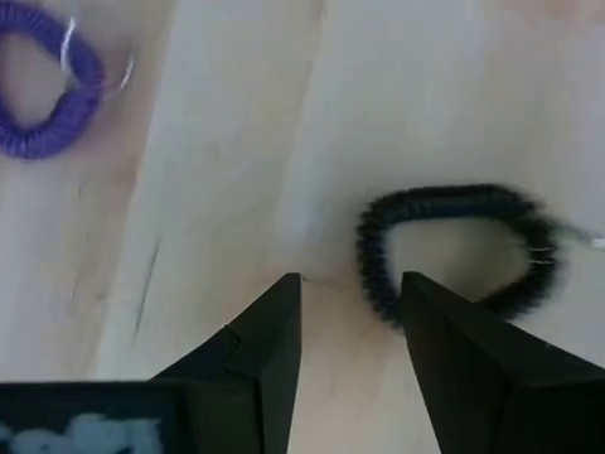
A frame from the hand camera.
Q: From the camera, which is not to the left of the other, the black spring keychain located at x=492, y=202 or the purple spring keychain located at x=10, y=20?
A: the black spring keychain
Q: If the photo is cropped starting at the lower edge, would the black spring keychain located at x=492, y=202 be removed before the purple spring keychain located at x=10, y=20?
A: yes
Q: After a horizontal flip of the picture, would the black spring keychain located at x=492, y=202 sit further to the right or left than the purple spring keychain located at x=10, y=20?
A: left
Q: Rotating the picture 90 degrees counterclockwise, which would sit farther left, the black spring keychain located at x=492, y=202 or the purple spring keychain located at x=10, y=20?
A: the purple spring keychain
